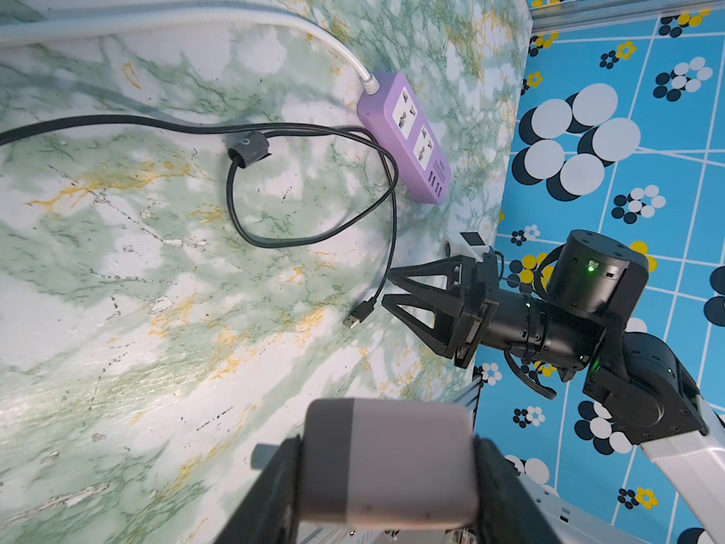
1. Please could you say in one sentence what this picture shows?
The picture shows a black robotic gripper near a USB cable and a purple power strip on a marble-patterned surface.
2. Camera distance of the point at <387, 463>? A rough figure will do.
0.09 m
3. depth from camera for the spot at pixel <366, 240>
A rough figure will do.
0.37 m
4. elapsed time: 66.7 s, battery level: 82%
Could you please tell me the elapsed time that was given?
66.7 s
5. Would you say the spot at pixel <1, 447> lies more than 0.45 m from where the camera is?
No
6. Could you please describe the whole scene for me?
A green and white marble-patterned surface fills much of the view, with cables and other items lying on it. A black robotic arm with a gripper reaches in from the right, in front of a blue background decorated with flower-like dots. Part of another gripper, blurry and grey, shows at the bottom edge.
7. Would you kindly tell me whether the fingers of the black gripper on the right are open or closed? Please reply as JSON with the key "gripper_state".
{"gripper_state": "open"}
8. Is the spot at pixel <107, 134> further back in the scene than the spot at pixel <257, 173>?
No
